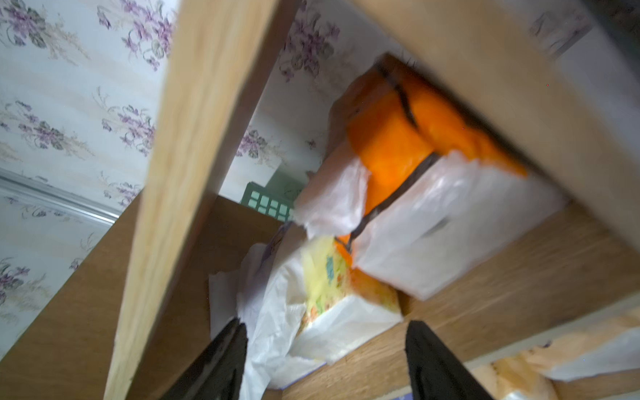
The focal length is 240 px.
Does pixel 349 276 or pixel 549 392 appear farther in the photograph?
pixel 549 392

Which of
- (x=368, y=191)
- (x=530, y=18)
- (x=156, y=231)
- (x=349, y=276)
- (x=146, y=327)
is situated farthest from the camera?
(x=530, y=18)

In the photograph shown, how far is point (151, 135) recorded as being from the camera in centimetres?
51.7

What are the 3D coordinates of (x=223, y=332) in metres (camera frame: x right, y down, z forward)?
(-0.034, 0.043, 0.086)

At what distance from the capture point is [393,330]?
0.552 ft

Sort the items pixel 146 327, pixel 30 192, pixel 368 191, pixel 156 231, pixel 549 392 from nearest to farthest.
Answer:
pixel 156 231 < pixel 146 327 < pixel 368 191 < pixel 549 392 < pixel 30 192

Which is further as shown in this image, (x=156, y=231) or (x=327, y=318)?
(x=327, y=318)

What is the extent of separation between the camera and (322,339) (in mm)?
180

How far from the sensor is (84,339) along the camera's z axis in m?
0.213

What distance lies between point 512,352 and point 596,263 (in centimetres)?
5.2

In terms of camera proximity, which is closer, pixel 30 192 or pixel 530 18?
pixel 530 18

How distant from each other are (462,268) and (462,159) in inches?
2.65

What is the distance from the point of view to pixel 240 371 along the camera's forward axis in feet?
0.300

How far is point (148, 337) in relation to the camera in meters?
0.099

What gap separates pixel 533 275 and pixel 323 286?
0.113m

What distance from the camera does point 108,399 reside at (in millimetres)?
148

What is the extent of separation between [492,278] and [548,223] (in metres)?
0.034

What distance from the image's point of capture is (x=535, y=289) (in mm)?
109

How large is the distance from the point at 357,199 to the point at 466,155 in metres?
0.047

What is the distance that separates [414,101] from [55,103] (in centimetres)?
69.6

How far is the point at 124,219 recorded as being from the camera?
0.290 m

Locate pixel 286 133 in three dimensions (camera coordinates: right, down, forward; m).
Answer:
(-0.067, -0.124, 0.480)

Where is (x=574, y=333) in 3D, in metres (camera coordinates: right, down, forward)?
(0.174, 0.085, 0.168)
